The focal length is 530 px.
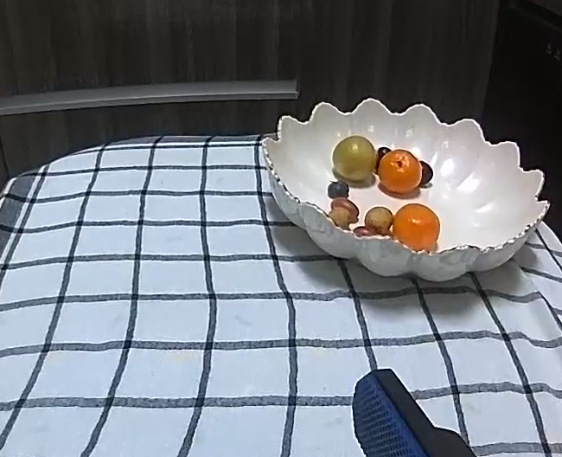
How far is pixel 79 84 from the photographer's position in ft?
2.98

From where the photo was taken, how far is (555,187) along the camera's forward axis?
849 millimetres

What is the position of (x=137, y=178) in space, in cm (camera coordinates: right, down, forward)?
(-15.7, -5.5, 56.6)

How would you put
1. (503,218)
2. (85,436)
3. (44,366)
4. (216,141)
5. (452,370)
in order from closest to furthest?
(85,436), (44,366), (452,370), (503,218), (216,141)

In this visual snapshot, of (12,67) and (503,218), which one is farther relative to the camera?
(12,67)

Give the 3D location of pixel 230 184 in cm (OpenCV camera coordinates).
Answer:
(-5.4, -4.7, 56.9)

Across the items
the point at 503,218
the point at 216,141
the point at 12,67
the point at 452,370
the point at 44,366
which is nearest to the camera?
the point at 44,366

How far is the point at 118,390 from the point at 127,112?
728 mm

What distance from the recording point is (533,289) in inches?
17.25

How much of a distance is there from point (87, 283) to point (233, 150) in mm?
275

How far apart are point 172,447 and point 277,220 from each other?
269mm

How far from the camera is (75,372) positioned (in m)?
0.34

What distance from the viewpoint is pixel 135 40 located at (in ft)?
2.90

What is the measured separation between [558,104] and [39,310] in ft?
2.75

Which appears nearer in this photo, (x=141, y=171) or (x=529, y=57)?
(x=141, y=171)

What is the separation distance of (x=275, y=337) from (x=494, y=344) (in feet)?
0.59

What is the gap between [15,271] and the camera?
1.379 feet

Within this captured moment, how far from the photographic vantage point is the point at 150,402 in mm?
335

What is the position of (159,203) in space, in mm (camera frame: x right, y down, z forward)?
(-123, -25, 531)

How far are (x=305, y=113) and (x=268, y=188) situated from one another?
0.50 metres

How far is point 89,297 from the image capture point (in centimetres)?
40.9

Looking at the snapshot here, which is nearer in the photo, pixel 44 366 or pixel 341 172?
pixel 44 366

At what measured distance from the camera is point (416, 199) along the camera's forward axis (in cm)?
55.8
